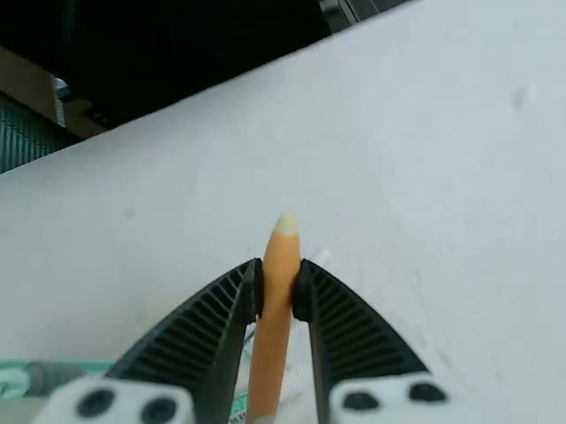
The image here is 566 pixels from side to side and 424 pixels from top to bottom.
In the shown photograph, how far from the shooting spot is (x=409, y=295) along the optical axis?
34.1 cm

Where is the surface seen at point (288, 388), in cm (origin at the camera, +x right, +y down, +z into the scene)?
(-0.4, 14.6, 33.1)

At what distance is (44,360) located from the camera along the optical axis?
388 mm

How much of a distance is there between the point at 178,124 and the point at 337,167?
0.642ft

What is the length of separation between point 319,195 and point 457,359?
185 millimetres

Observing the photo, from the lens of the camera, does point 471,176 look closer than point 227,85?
Yes

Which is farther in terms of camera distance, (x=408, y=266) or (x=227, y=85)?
(x=227, y=85)

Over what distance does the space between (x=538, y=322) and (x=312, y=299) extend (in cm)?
27.7

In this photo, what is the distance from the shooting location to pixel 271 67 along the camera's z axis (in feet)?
1.52

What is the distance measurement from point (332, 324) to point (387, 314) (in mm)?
252

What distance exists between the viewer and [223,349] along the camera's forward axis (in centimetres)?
9.6

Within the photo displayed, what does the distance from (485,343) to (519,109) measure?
220 millimetres

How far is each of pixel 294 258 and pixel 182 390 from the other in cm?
6.6

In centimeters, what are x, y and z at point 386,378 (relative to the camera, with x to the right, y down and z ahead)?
(1.9, 3.4, 8.1)

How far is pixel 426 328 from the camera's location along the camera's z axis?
0.33m

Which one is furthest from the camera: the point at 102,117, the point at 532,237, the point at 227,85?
the point at 102,117

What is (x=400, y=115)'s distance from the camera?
0.41m

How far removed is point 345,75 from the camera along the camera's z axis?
0.44 m

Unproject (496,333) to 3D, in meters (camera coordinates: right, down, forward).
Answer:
(0.161, 0.096, 0.316)

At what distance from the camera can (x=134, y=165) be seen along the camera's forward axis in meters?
0.45

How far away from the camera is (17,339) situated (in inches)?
15.85

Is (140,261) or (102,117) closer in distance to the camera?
(140,261)

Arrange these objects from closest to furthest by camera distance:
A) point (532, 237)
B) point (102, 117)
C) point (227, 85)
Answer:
point (532, 237)
point (227, 85)
point (102, 117)
